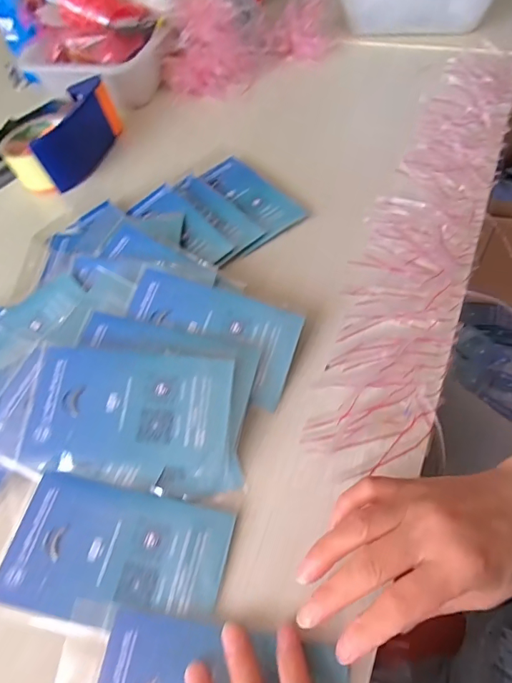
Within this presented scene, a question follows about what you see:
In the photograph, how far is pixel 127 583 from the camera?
26.1 cm

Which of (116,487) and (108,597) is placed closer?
(108,597)

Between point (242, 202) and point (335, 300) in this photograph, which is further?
point (242, 202)

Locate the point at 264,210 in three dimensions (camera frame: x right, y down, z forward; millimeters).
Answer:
(9, -131, 449)

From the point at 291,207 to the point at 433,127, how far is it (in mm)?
201

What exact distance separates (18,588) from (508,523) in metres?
0.285

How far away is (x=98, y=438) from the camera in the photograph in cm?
29.4

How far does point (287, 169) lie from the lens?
794 millimetres

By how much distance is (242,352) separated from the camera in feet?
1.083

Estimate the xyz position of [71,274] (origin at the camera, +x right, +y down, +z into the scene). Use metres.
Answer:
(-0.164, -0.059, 0.396)

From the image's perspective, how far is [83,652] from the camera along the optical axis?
0.244m

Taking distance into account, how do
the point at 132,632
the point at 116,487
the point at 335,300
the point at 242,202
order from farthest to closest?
the point at 242,202
the point at 335,300
the point at 116,487
the point at 132,632

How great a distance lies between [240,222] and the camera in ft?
1.417

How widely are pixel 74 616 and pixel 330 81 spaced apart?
711 mm

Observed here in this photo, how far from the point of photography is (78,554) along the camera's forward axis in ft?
0.891

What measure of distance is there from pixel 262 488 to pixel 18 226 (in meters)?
0.471

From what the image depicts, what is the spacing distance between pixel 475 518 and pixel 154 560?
7.47 inches

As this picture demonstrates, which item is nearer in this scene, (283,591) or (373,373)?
(283,591)

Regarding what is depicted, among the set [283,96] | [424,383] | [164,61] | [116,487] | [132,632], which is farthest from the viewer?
[283,96]

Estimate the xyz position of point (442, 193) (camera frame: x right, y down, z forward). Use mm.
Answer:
(186, -147, 439)

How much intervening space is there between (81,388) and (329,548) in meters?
0.196

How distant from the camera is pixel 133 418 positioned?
0.300 metres

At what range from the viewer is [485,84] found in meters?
0.524
